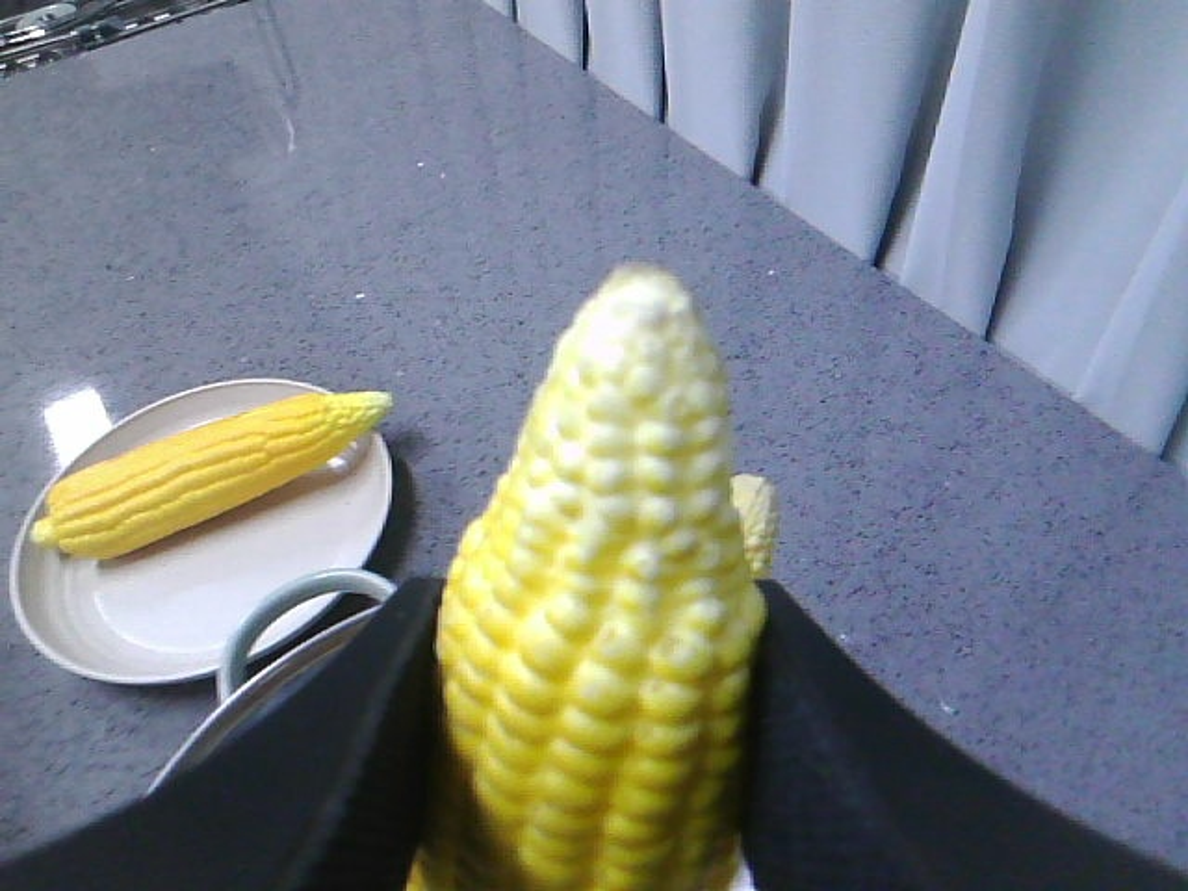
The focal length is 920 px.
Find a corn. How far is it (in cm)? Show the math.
Position in the image: (179, 481)
Endpoints: (195, 428), (228, 509)
Apparent span = √((228 - 195)² + (509 - 428)²) = 87 px
Real span ≈ 4.6 cm
Depth = focal length · real span / apparent span = 920 · 4.6 / 87 = 48.6 cm
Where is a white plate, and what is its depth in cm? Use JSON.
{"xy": [145, 617], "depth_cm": 47.0}
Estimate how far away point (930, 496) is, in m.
0.485
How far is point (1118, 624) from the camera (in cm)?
42.4
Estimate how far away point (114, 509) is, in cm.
47.1
